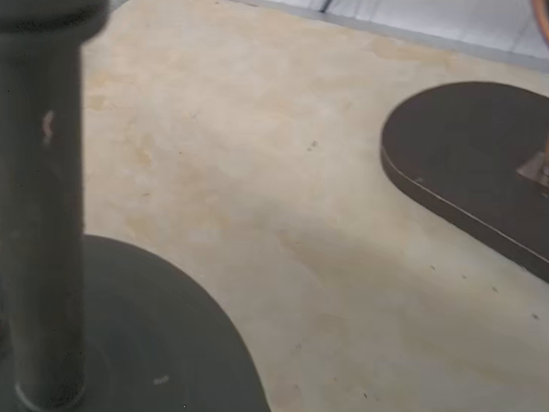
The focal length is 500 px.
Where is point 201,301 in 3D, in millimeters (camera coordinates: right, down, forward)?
(-23, 27, 154)

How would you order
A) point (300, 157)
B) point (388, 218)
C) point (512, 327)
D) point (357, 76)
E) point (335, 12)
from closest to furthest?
point (512, 327)
point (388, 218)
point (300, 157)
point (357, 76)
point (335, 12)

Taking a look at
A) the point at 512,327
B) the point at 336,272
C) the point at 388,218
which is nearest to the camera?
the point at 512,327

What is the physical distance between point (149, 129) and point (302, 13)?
0.239 metres

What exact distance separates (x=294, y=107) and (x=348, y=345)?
0.228 meters

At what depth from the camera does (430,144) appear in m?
0.433

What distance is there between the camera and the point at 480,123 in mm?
441

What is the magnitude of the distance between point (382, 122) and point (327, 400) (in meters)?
0.235

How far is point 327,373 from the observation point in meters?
0.345

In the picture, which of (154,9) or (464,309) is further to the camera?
(154,9)

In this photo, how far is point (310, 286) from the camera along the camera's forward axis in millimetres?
384

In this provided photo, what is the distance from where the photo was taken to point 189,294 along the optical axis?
0.505 feet

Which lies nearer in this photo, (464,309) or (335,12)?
(464,309)

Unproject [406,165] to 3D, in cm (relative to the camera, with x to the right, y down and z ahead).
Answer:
(8.8, -2.9, 42.3)

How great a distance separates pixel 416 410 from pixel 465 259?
0.346 feet

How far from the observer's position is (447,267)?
388mm

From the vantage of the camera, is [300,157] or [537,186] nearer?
[537,186]

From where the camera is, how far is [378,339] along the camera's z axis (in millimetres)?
358

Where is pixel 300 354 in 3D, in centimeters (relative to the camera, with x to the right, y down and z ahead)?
(1.1, 8.8, 35.4)

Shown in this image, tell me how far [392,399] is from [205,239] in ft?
0.530

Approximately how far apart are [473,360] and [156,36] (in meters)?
0.474

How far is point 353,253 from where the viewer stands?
0.398 metres

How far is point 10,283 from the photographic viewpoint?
0.294ft
